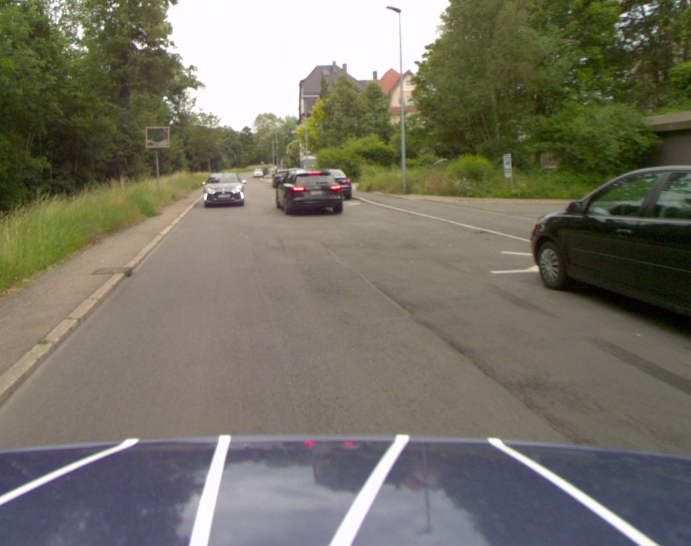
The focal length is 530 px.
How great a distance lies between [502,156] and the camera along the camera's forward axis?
2473 cm

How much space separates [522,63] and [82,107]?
2590cm

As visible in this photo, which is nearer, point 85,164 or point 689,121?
point 689,121

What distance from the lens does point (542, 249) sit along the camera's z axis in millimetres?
7099

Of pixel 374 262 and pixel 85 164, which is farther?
pixel 85 164

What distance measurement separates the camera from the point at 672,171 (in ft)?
77.6

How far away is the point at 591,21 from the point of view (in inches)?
1038

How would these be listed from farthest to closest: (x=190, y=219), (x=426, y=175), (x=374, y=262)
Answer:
(x=426, y=175) → (x=190, y=219) → (x=374, y=262)

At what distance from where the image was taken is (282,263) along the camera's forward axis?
8.94 metres

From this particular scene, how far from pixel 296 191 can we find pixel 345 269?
8341 millimetres

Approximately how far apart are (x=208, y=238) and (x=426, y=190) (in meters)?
12.2

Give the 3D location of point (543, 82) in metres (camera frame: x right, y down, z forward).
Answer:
(8.23, -8.21, 23.86)

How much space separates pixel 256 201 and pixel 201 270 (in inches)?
626

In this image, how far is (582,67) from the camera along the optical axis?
85.6ft

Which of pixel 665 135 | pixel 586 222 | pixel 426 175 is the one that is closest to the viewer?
pixel 586 222

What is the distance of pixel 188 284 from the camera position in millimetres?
7666

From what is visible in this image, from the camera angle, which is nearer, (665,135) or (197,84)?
(665,135)

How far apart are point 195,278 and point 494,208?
474 inches

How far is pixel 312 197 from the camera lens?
16.4 meters

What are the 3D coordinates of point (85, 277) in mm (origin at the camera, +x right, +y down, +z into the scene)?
(-4132, 146, 7869)

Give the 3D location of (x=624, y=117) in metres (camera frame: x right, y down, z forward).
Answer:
(10.62, -6.25, 22.82)

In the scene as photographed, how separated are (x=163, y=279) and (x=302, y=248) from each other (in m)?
3.32

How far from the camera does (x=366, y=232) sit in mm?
12623
